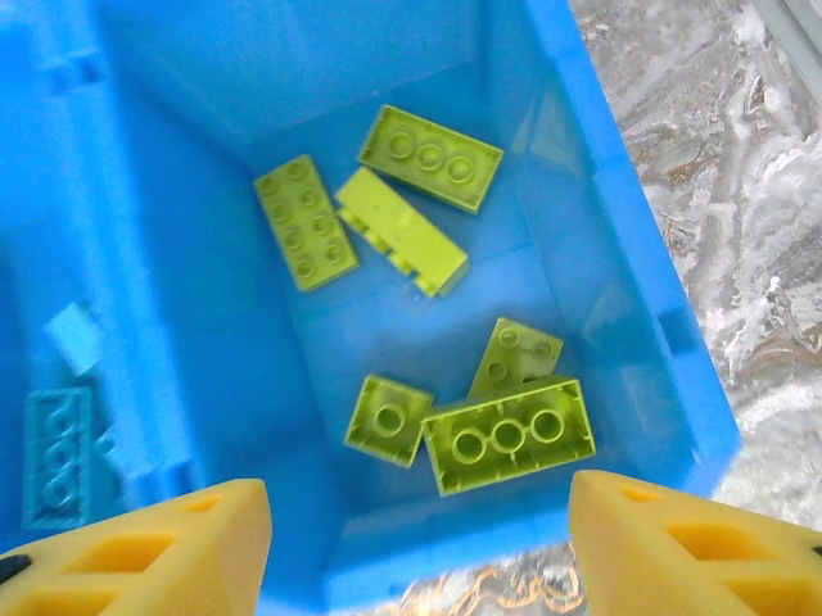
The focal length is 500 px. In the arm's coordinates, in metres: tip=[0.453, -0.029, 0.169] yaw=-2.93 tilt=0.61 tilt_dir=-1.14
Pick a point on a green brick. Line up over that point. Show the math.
Green brick: pixel (529, 429)
Going straight down, the gripper lands at: (458, 437)
Error right in the image ≈ 0.028 m
Error up in the image ≈ 0.003 m
Image right, in the arm's axes = (cos(yaw), sin(yaw)) = (cos(-2.93), sin(-2.93)) = (-0.978, -0.210)
Image up, in the arm's axes = (-sin(yaw), cos(yaw)) = (0.210, -0.978)
Move = error right × image right + error up × image up = 0.028 × (-0.978, -0.210) + 0.003 × (0.210, -0.978) = (-0.027, -0.009) m
Goal = tip + move = (0.453, -0.029) + (-0.027, -0.009) = (0.426, -0.038) m
Distance to move = √((-0.027)² + (-0.009)²) = 0.028 m
Lined up to begin with (within 0.02 m)? 0.028 ≥ 0.02, so no
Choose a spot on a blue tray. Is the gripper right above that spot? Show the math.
Blue tray: pixel (147, 109)
Going straight down, the gripper lands at: (458, 437)
Error right in the image ≈ -0.103 m
Error up in the image ≈ 0.119 m
Image right, in the arm's axes = (cos(yaw), sin(yaw)) = (cos(-2.93), sin(-2.93)) = (-0.978, -0.210)
Image up, in the arm's axes = (-sin(yaw), cos(yaw)) = (0.210, -0.978)
Move = error right × image right + error up × image up = -0.103 × (-0.978, -0.210) + 0.119 × (0.210, -0.978) = (0.126, -0.095) m
Goal = tip + move = (0.453, -0.029) + (0.126, -0.095) = (0.579, -0.124) m
Distance to move = √(0.126² + (-0.095)²) = 0.158 m
Lined up (within 0.02 m)? 0.158 ≥ 0.02, so no
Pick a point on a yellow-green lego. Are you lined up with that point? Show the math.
Yellow-green lego: pixel (427, 154)
Going straight down, the gripper lands at: (458, 437)
Error right in the image ≈ -0.013 m
Error up in the image ≈ 0.131 m
Image right, in the arm's axes = (cos(yaw), sin(yaw)) = (cos(-2.93), sin(-2.93)) = (-0.978, -0.210)
Image up, in the arm's axes = (-sin(yaw), cos(yaw)) = (0.210, -0.978)
Move = error right × image right + error up × image up = -0.013 × (-0.978, -0.210) + 0.131 × (0.210, -0.978) = (0.040, -0.125) m
Goal = tip + move = (0.453, -0.029) + (0.040, -0.125) = (0.493, -0.154) m
Distance to move = √(0.040² + (-0.125)²) = 0.131 m
Lined up (within 0.02 m)? 0.131 ≥ 0.02, so no
